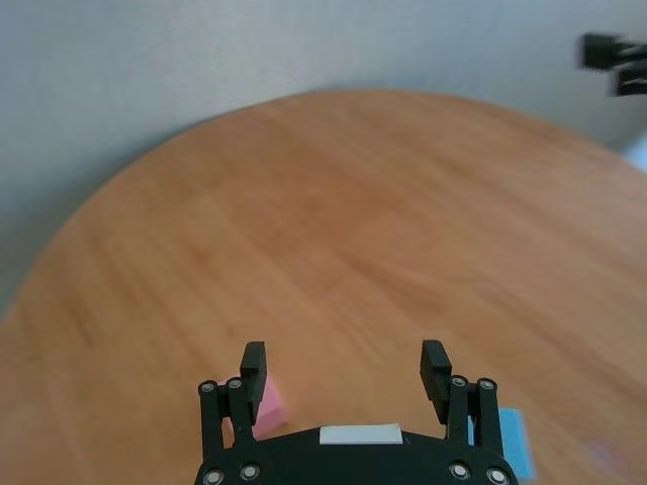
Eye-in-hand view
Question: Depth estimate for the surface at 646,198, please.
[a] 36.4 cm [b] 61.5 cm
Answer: a

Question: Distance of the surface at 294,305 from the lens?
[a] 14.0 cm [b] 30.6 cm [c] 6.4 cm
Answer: b

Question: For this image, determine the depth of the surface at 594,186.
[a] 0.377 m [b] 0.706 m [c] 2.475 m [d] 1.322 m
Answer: a

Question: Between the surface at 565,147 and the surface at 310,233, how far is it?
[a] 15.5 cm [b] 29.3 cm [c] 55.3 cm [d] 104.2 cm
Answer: b

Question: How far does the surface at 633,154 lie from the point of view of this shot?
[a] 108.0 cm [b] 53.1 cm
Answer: a

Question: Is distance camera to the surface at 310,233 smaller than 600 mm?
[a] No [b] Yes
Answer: b

